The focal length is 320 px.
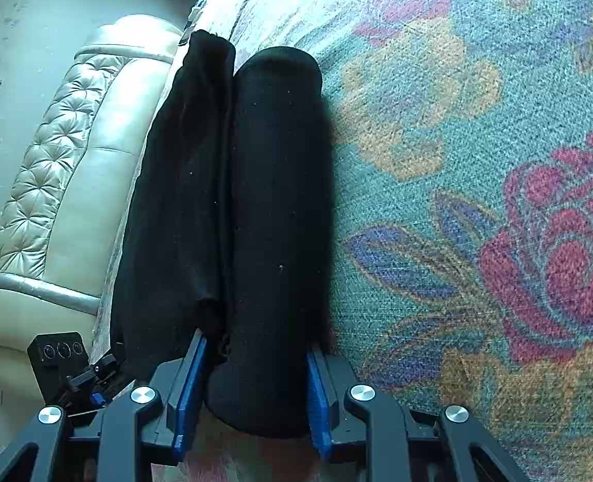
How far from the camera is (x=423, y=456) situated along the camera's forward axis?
0.216 ft

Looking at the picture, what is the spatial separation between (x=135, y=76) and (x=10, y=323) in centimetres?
131.9

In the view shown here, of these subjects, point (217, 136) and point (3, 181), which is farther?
point (3, 181)

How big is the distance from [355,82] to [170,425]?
0.158 meters

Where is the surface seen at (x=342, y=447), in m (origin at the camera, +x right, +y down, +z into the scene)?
(0.013, 0.051, 0.067)

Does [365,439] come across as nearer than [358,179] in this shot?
Yes

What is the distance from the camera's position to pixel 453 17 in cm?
9.2

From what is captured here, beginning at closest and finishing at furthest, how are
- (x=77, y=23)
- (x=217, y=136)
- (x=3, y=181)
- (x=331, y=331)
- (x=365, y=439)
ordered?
(x=365, y=439)
(x=331, y=331)
(x=217, y=136)
(x=3, y=181)
(x=77, y=23)

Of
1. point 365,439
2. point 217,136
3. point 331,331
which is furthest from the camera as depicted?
point 217,136

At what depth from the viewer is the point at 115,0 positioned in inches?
65.26

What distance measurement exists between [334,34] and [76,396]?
0.371m

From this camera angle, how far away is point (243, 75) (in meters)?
0.155

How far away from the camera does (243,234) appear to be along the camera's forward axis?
0.419ft

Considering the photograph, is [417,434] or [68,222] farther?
[68,222]

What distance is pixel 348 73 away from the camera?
14.6 centimetres

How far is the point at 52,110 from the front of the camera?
3.765ft

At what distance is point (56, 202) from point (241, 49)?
1.198 meters

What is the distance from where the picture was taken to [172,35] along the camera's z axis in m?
1.474

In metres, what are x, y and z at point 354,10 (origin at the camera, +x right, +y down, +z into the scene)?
(0.039, -0.137, 0.150)

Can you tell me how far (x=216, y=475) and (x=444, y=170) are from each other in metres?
0.192

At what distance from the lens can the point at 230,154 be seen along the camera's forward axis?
145mm

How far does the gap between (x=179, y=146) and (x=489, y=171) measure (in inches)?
6.17

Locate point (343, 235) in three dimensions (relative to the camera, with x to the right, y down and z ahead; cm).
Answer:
(1.9, -0.2, 12.6)
